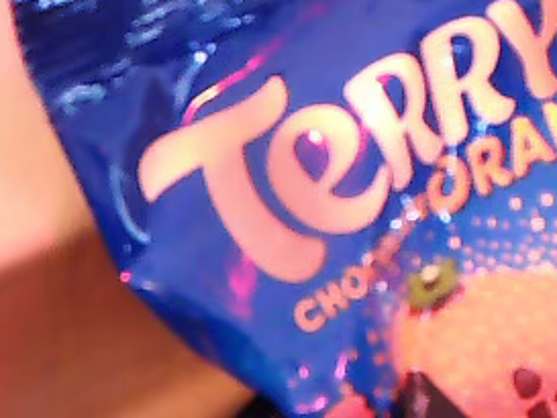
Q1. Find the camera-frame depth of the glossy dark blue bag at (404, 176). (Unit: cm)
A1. 12.5 centimeters from the camera.

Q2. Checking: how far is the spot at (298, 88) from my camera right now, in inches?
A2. Close to 4.7 inches.

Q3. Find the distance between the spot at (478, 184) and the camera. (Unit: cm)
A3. Maybe 13.2 centimeters.

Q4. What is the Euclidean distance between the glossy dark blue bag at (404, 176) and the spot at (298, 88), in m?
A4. I get 0.019 meters.

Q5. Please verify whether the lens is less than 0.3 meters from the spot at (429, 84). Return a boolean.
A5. True

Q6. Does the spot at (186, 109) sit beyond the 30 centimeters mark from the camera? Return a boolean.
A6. False

